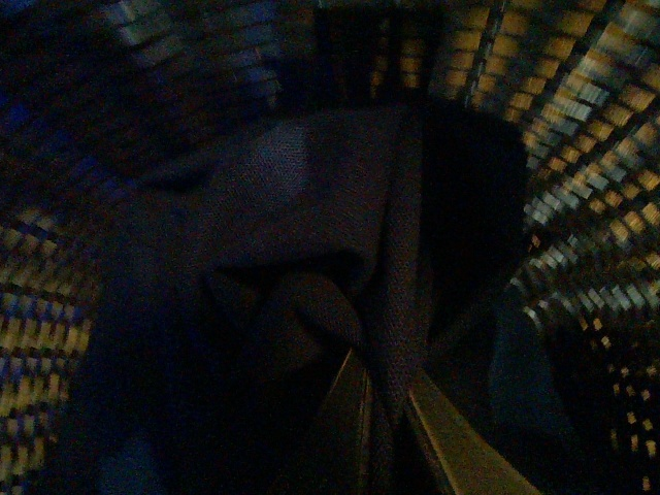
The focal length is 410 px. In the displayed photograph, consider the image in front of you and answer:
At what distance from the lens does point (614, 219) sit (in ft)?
0.653

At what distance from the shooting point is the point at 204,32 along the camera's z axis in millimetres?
177

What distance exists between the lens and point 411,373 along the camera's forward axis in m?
0.078

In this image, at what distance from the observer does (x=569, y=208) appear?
221 millimetres

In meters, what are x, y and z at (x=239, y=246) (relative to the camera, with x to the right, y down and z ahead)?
(-0.026, -0.002, 0.117)

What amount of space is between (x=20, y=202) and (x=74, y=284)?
0.169 ft

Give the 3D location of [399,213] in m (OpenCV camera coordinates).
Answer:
(0.016, -0.009, 0.095)

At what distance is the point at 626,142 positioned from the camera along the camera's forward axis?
0.178 metres

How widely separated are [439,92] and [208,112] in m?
0.118

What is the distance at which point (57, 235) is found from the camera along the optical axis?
0.697ft

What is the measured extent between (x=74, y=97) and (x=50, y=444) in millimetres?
170

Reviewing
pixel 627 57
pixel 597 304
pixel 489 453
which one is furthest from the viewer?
pixel 597 304

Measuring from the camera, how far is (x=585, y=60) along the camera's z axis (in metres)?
0.168

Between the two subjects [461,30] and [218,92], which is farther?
[218,92]

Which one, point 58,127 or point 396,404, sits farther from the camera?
point 58,127

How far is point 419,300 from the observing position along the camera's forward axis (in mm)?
89

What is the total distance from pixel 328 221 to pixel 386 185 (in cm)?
1.6

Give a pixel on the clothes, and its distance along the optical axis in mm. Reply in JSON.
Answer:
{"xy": [309, 226], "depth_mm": 102}
